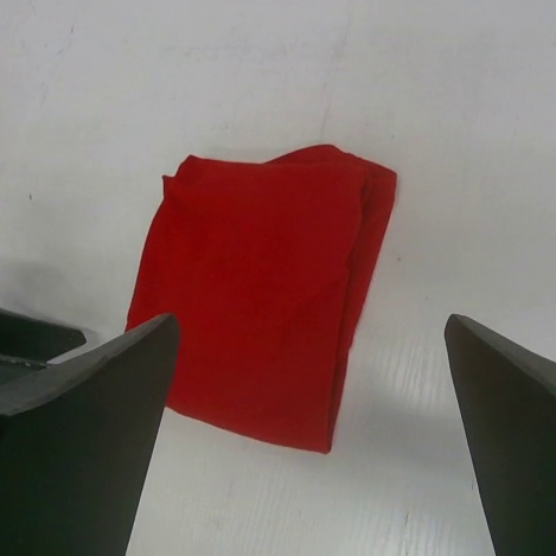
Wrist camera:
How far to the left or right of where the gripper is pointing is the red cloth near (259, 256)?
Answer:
left by 3.8 centimeters
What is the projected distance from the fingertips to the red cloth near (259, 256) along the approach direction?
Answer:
14.6 centimeters
